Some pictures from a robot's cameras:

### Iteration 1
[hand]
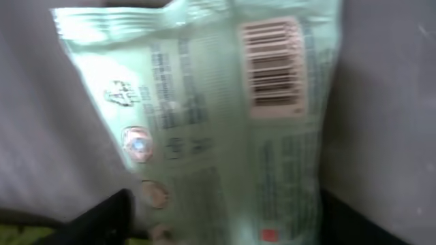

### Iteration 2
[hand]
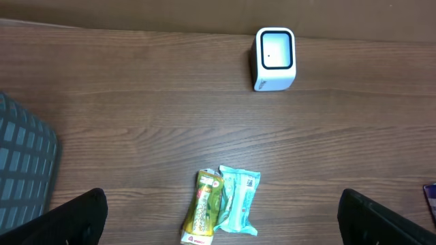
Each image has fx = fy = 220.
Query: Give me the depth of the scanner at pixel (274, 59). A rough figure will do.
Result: 48 centimeters
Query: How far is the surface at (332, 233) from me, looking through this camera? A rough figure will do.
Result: 45 centimeters
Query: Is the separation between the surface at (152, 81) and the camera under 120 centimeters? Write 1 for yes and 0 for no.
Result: 1
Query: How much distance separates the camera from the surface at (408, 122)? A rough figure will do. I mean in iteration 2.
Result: 56 centimeters
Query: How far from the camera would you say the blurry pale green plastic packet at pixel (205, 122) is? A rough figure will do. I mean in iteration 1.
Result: 8 centimeters
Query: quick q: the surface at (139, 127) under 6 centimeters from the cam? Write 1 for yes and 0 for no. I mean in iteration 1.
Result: 0
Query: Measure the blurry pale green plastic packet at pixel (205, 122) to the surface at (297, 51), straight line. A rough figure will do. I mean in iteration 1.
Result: 4 centimeters
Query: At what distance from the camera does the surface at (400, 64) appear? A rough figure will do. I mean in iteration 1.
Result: 8 centimeters
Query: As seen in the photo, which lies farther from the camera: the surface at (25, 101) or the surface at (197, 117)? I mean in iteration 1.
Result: the surface at (25, 101)
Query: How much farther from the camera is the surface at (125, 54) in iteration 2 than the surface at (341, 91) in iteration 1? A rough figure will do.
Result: 44 centimeters
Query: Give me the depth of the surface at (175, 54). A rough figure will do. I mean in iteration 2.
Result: 54 centimeters
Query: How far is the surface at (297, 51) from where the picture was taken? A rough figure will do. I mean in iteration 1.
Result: 7 centimeters
